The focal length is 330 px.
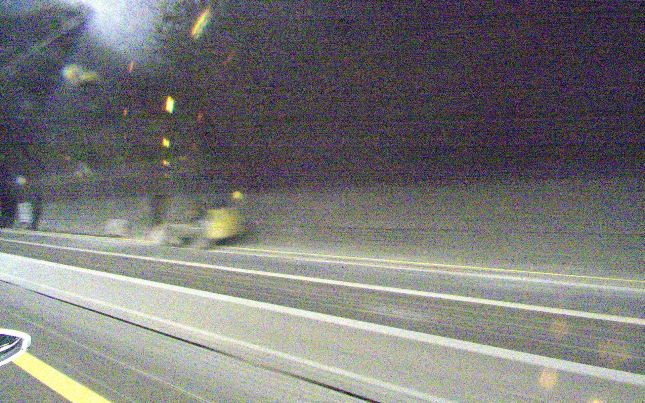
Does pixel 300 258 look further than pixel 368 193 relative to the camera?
No

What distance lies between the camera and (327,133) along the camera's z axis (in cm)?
1089

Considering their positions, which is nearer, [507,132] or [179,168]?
[507,132]

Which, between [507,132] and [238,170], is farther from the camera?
[238,170]

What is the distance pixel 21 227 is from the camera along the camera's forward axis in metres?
25.2

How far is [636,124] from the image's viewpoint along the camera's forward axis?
7.10 m

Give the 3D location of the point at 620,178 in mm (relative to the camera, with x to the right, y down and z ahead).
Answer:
(6686, -634, 7401)

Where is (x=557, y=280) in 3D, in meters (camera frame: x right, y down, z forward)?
(4.72, 1.41, 6.64)

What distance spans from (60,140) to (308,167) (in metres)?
16.8

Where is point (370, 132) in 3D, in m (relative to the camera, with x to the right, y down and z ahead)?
(1.46, -2.21, 10.14)

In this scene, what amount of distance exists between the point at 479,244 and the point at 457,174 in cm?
192

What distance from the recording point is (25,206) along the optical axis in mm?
24398

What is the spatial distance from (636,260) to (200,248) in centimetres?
1221

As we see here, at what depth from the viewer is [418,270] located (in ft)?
26.3

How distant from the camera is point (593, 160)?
7.61 meters

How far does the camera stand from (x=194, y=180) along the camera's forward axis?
15.2 meters

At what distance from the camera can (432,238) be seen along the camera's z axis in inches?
372

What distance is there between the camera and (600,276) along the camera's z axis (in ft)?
22.0

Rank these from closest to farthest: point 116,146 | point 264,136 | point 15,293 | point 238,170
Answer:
point 15,293 < point 264,136 < point 238,170 < point 116,146

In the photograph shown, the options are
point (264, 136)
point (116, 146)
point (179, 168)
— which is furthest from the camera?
point (116, 146)

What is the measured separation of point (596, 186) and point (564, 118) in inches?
66.1

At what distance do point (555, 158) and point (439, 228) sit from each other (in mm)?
3197

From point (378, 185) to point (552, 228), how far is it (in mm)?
4681
